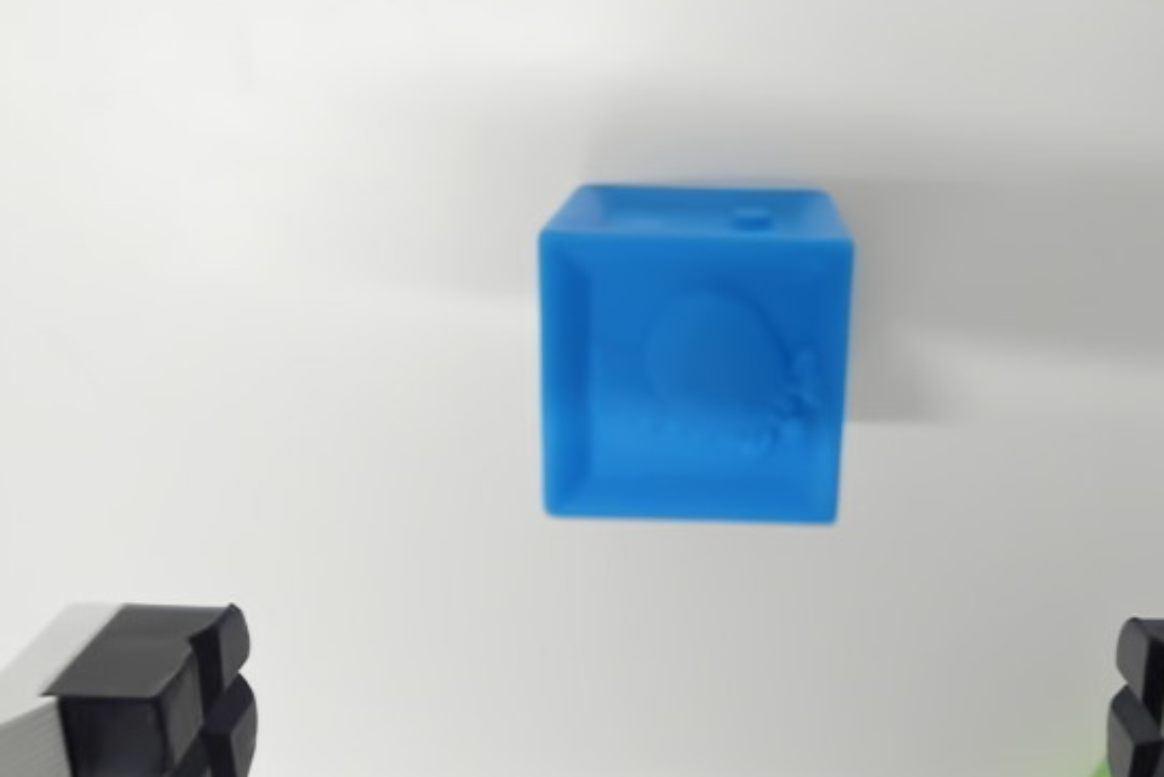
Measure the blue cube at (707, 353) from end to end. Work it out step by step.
Physical span ≈ 5.3 cm
Opposite edges: (542, 349), (845, 357)
Span in pixels = √((845 − 542)² + (357 − 349)²) = 303 px
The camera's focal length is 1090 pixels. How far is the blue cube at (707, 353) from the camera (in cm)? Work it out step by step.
Depth = focal length × physical span ÷ span in pixels = 1090 × 5.3 ÷ 303 = 19.1 cm
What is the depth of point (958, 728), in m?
0.268
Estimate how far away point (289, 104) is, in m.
0.229
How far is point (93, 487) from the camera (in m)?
0.254
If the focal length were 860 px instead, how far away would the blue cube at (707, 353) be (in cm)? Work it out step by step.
Depth = focal length × physical span ÷ span in pixels = 860 × 5.3 ÷ 303 = 15.0 cm
